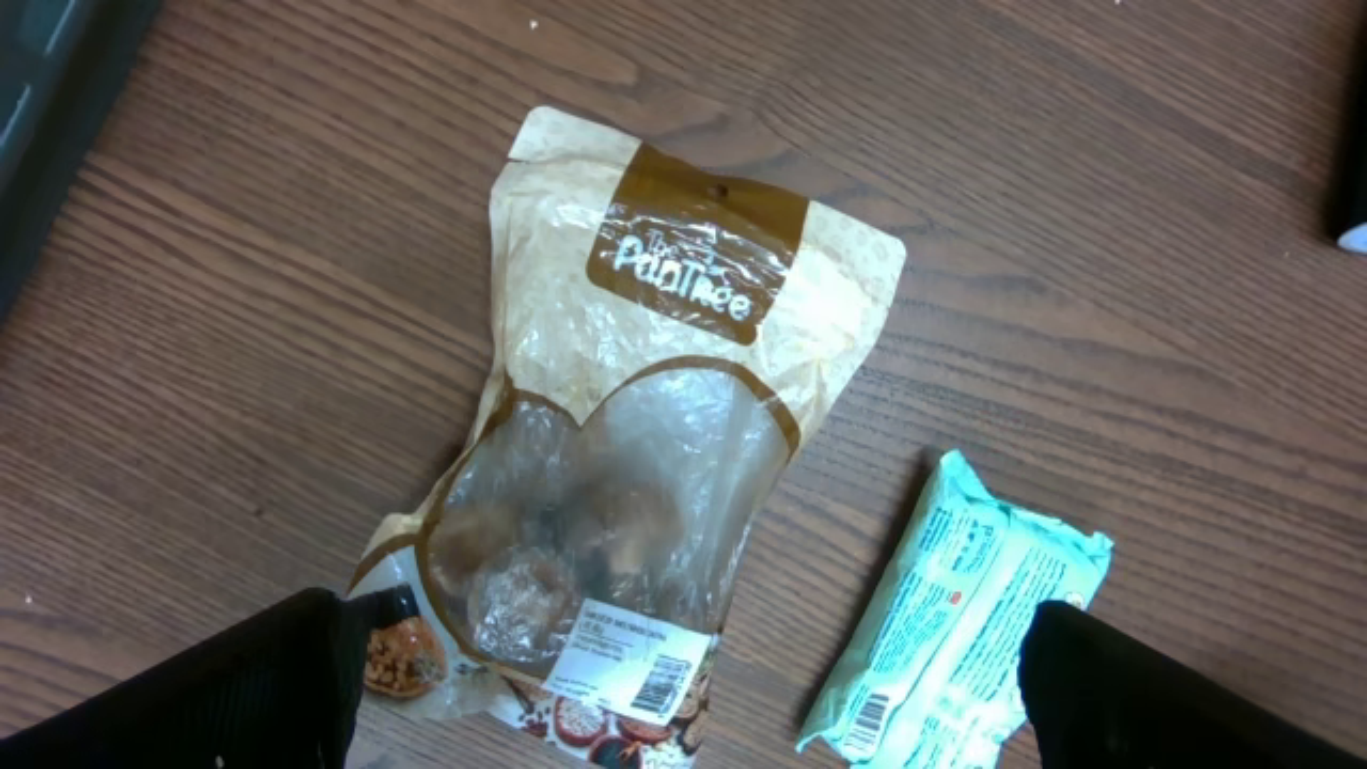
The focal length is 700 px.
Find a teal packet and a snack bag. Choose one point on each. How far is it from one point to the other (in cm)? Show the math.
Teal packet: pixel (919, 708), depth ~ 26.3 cm
Snack bag: pixel (695, 289), depth ~ 25.3 cm
Gap in the image plane ~ 17.9 cm
Depth gap = 26.3 - 25.3 = 1.0 cm
Distance = sqrt(gap in the image plane**2 + depth gap**2) = sqrt(17.9**2 + 1.0**2) = 17.9 cm
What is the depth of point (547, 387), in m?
0.235
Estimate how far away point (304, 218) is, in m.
0.261
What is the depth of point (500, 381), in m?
0.235
